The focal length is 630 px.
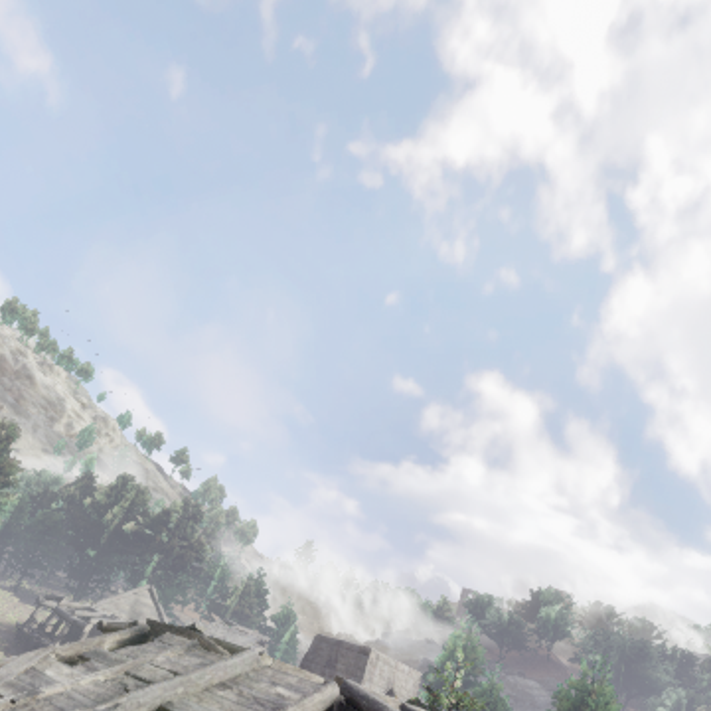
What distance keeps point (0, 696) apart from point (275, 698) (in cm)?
561

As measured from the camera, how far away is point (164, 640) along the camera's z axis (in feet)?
50.6

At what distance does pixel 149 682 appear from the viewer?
1268 centimetres

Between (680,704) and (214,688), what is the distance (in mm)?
84990

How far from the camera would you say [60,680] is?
12792 millimetres

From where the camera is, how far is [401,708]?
45.2ft

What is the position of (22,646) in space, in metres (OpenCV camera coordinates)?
(-24.53, 21.73, 42.79)

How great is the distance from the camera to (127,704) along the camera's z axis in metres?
11.1

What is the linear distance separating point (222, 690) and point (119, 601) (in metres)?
41.0

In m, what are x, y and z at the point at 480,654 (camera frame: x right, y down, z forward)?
(9.85, 24.19, 48.11)

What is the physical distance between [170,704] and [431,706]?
1188 centimetres

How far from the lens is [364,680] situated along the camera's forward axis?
32116 millimetres

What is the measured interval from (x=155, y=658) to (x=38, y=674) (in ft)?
8.40

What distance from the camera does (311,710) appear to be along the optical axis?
11.6 m

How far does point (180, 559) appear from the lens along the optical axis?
63636 millimetres

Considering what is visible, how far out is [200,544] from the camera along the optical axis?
65.0m

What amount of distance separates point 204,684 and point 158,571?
181ft

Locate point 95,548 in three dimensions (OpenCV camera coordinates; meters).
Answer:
(-28.08, 21.29, 64.41)
